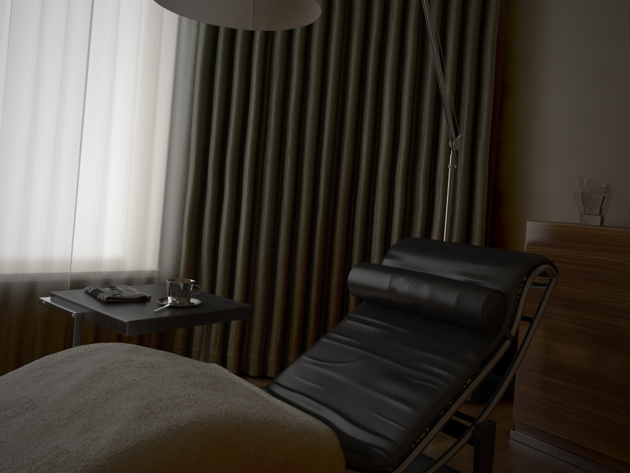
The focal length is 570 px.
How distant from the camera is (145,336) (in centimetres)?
295

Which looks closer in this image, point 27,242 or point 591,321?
point 591,321

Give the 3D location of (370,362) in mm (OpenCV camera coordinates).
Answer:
(168, 380, 1762)

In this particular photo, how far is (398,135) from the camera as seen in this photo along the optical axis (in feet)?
9.24

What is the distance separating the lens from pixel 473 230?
2.75 m

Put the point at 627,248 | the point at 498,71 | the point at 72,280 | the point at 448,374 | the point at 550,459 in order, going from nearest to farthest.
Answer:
1. the point at 448,374
2. the point at 627,248
3. the point at 550,459
4. the point at 72,280
5. the point at 498,71

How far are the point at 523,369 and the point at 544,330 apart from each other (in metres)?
0.19

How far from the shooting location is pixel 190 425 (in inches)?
41.1

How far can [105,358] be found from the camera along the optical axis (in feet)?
4.44

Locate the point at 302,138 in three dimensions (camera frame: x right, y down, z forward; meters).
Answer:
(-0.06, -0.50, 2.88)

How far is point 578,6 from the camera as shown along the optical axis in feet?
8.48

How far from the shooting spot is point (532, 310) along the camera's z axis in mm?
2308

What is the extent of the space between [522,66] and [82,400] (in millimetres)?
2537

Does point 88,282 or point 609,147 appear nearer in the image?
point 609,147

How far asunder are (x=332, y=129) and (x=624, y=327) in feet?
5.01

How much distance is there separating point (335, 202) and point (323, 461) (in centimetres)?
179

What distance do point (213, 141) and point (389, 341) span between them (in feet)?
4.89

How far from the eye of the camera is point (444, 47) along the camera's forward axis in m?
2.75

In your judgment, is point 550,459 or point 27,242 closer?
point 550,459

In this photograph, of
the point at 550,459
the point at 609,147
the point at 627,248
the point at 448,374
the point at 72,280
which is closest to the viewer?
the point at 448,374

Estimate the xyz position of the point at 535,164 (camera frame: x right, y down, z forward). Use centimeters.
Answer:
(109, -35, 276)

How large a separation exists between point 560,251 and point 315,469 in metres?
1.46

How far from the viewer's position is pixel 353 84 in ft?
9.12
